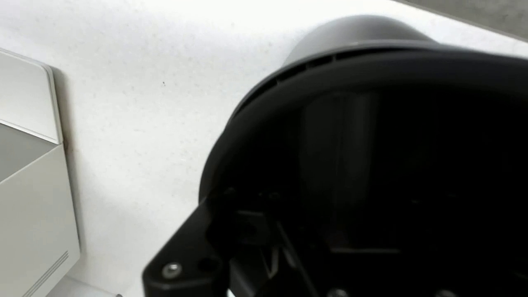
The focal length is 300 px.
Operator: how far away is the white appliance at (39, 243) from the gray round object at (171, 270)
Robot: Approximately 41.6 cm
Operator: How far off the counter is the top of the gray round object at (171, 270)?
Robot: Approximately 22.4 cm
